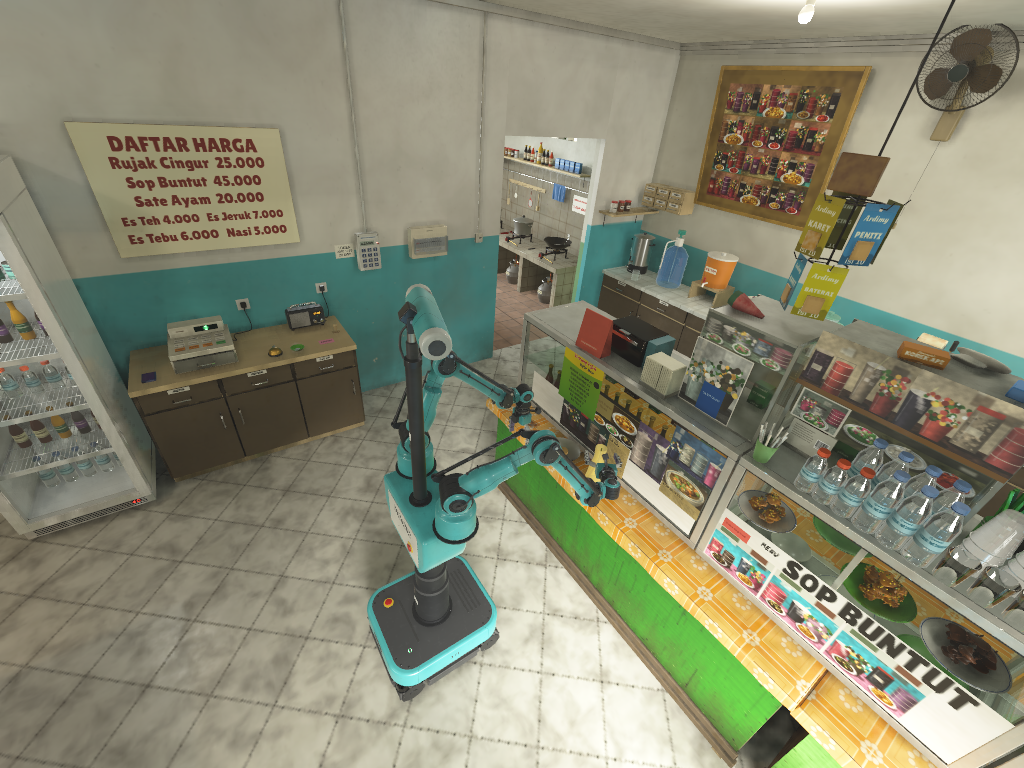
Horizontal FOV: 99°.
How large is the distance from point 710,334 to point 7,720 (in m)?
3.343

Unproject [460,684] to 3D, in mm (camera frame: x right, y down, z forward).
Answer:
(-248, 1446, 2101)

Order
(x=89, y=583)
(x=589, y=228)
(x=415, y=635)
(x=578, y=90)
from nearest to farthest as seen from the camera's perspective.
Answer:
(x=415, y=635) < (x=89, y=583) < (x=578, y=90) < (x=589, y=228)

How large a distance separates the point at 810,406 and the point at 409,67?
3.169 metres

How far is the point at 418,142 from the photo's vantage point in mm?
3232

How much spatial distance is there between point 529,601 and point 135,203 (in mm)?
3210

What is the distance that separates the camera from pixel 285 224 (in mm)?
2991

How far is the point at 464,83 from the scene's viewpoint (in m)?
3.209

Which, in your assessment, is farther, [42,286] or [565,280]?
[565,280]

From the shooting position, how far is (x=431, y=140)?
327.6 centimetres

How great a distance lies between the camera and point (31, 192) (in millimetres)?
2285

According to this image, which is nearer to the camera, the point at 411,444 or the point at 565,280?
the point at 411,444

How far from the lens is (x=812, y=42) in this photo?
3.287 metres

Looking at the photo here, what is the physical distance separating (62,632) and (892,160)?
5777mm

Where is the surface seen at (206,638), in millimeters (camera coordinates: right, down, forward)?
(-1531, 1275, 2187)

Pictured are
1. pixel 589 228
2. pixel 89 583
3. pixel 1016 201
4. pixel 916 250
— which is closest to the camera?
pixel 89 583

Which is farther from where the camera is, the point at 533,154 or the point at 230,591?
the point at 533,154

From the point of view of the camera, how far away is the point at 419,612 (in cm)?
207.7

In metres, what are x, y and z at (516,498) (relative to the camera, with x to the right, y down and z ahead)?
(0.030, 0.757, 2.885)

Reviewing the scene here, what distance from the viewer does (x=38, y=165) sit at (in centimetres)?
225.3

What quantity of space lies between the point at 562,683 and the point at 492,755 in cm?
43.9

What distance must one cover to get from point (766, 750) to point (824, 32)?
433.9cm

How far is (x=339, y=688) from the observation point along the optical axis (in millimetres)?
2050
